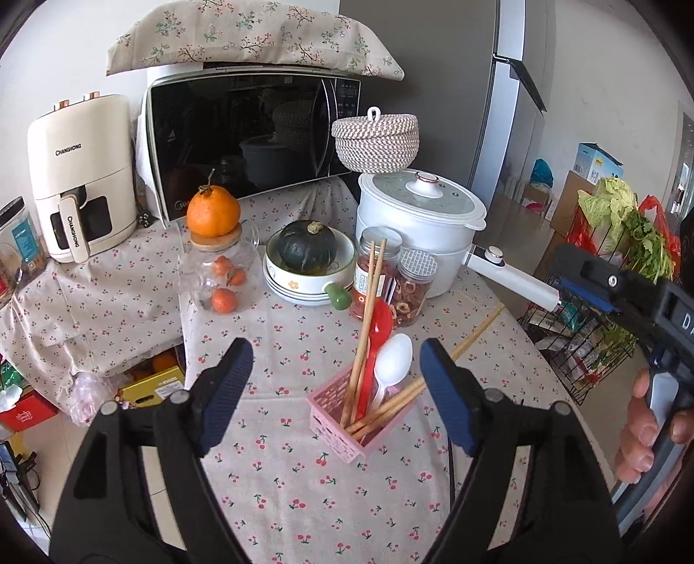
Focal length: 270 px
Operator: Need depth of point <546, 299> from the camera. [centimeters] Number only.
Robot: 36
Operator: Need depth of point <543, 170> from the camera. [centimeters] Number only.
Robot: 175
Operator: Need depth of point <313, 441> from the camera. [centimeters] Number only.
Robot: 27
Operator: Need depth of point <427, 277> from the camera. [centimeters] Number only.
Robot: 35
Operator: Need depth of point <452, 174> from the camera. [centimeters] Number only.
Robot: 61
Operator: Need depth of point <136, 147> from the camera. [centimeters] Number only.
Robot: 36
